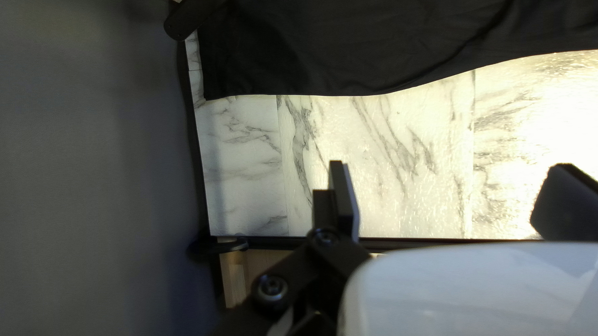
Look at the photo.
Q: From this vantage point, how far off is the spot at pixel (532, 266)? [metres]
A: around 0.072 metres
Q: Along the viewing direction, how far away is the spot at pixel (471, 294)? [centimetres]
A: around 6.6 centimetres
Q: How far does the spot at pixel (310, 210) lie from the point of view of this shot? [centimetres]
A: around 59.7 centimetres
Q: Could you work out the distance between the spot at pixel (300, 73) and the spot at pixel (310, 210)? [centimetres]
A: around 23.4 centimetres
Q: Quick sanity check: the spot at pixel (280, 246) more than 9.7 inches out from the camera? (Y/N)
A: Y
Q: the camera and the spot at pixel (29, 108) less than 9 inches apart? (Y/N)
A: N
